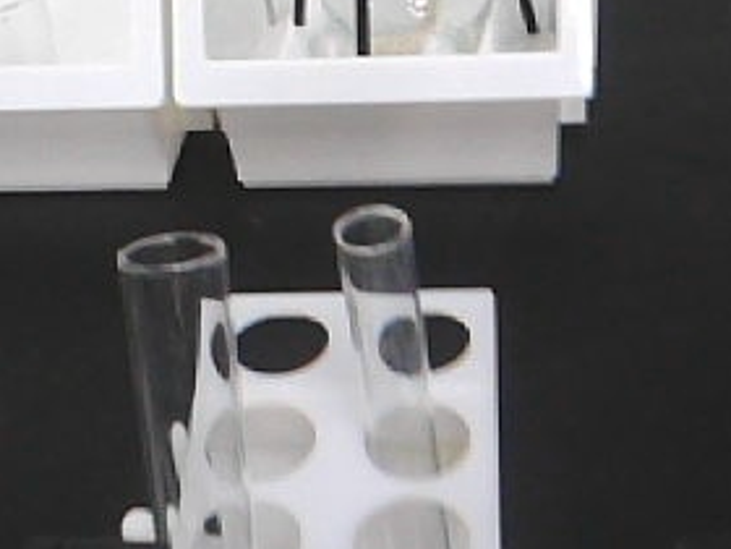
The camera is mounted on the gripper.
Is the spot at pixel x=708, y=291 or is the spot at pixel x=92, y=205 the farther one from the camera?
A: the spot at pixel x=92, y=205 B: the spot at pixel x=708, y=291
A
Is the spot at pixel x=338, y=189 or is the spot at pixel x=262, y=427 the farther one from the camera?
A: the spot at pixel x=338, y=189 B: the spot at pixel x=262, y=427
A
Is the spot at pixel x=168, y=215 or is the spot at pixel x=398, y=247 the farther one from the camera?
A: the spot at pixel x=168, y=215 B: the spot at pixel x=398, y=247
A
If I'm looking through this camera, how far away is the spot at pixel x=61, y=48?
A: 94.9 cm B: 63.3 cm
B
dist the spot at pixel x=61, y=48 to the spot at pixel x=262, y=427?
A: 22.3 cm B: 39.6 cm C: 70.3 cm
B
